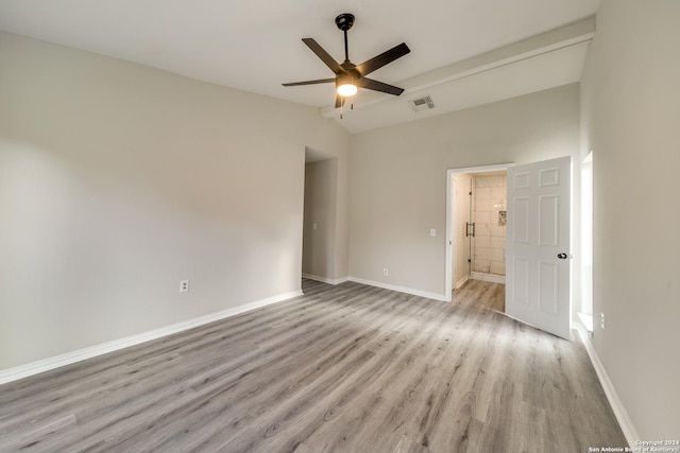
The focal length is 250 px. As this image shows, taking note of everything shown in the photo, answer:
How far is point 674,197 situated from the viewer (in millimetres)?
1155

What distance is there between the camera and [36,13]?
1.84m

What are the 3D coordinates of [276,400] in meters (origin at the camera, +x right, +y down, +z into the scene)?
(-0.46, 1.27, 1.83)

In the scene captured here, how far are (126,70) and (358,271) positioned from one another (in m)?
4.41

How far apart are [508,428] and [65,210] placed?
3800 millimetres

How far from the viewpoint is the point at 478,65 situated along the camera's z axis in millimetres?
2873

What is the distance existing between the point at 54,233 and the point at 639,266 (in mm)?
4293

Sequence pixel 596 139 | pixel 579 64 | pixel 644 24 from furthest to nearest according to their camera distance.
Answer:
pixel 579 64 > pixel 596 139 > pixel 644 24

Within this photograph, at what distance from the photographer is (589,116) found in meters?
2.62

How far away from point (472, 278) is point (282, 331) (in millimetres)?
4694

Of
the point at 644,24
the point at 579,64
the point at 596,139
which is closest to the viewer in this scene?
the point at 644,24

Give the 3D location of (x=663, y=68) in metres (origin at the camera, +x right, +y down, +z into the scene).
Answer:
(1.61, -0.79, 1.25)

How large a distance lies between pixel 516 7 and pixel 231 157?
331cm

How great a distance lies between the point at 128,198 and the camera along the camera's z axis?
2516 mm

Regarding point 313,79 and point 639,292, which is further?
point 313,79

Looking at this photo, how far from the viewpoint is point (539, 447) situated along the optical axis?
1.46m

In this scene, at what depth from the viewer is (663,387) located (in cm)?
120

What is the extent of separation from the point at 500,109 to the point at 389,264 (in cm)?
300

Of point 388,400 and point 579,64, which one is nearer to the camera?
point 388,400

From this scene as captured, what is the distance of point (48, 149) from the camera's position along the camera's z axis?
7.00 feet

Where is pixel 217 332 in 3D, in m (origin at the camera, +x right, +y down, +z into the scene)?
(-1.41, 1.22, 2.89)

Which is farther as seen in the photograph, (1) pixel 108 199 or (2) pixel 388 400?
(1) pixel 108 199

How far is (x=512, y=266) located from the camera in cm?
344
